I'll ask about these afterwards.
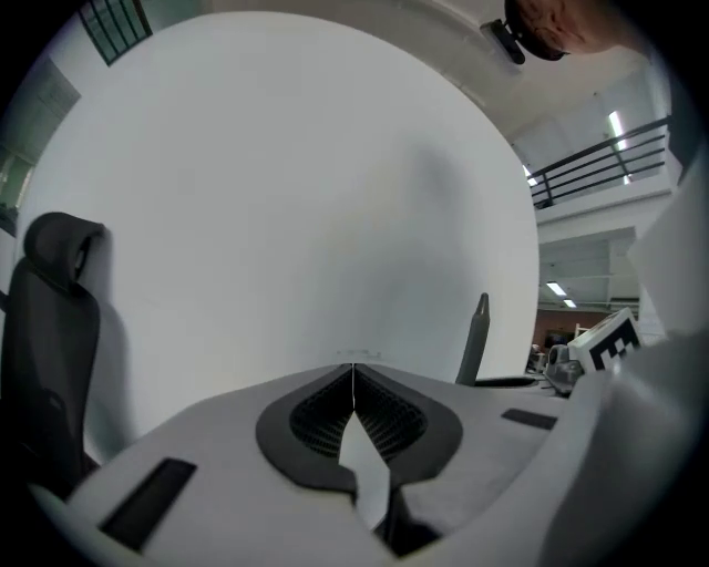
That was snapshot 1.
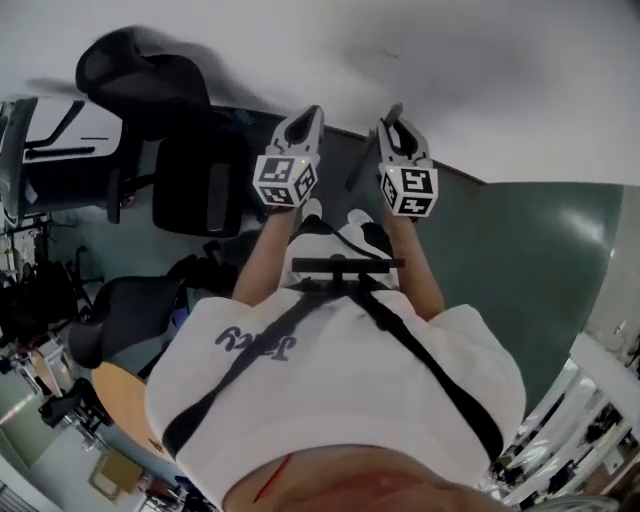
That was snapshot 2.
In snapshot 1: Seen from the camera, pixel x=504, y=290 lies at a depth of 49 cm.
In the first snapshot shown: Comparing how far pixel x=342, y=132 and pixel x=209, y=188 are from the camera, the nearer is pixel x=209, y=188.
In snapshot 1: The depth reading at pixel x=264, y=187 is 40 cm.
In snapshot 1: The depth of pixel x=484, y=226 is 48 cm.
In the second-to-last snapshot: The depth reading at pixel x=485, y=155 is 48 cm.
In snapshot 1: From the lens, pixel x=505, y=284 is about 49 cm away.
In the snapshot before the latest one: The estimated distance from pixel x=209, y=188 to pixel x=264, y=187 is 18 cm.
